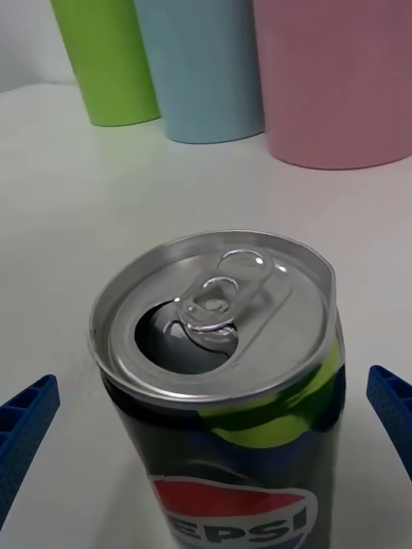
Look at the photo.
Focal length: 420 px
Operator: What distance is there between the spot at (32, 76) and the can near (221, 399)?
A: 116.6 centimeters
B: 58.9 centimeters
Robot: A
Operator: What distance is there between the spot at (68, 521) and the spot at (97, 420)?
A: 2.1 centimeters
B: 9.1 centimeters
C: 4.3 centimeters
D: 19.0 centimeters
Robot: C
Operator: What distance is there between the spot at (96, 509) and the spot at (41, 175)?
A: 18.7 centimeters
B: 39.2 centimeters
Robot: B
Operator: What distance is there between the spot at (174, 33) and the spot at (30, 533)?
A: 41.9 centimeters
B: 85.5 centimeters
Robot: A
